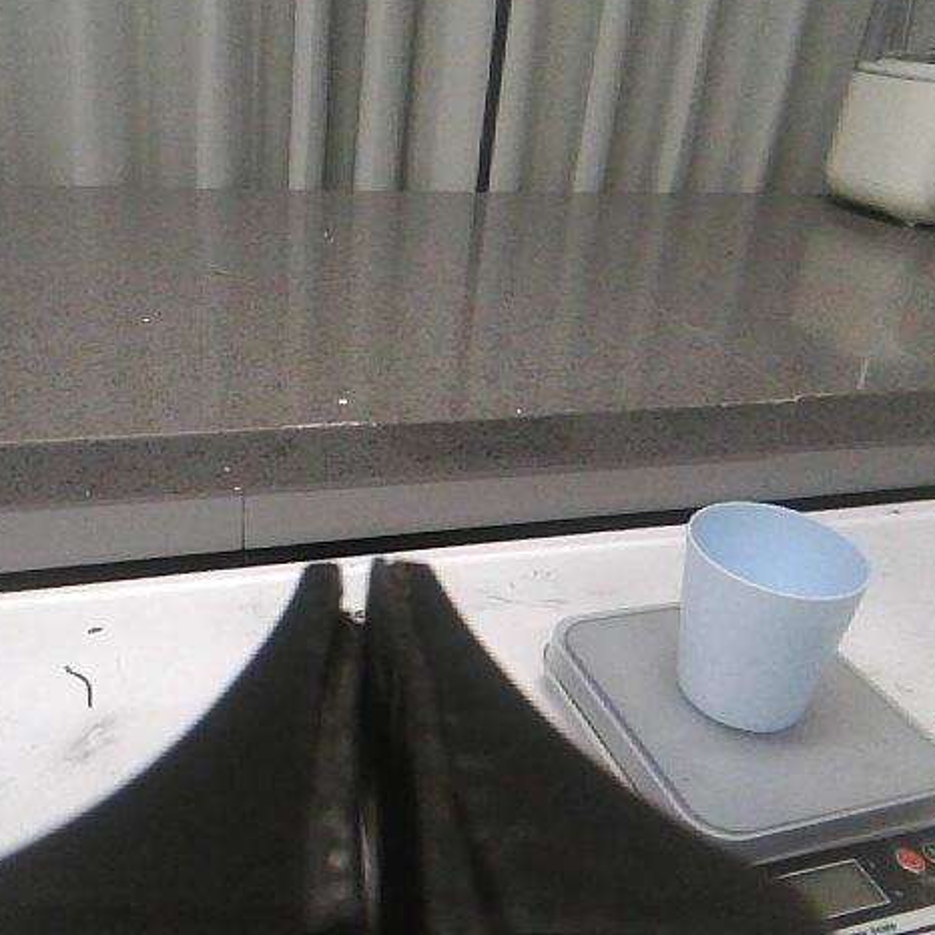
Operator: What size is the cup @ (787,608) along its longest edge in centimetres? No need to be exact.
Robot: 10
Operator: Can you tell me which is farther away, the white appliance @ (921,151) or the scale @ (841,803)?
Robot: white appliance
Operator: distance camera the cup @ (787,608)
In centimetres, please. No need to be exact.
Robot: 41
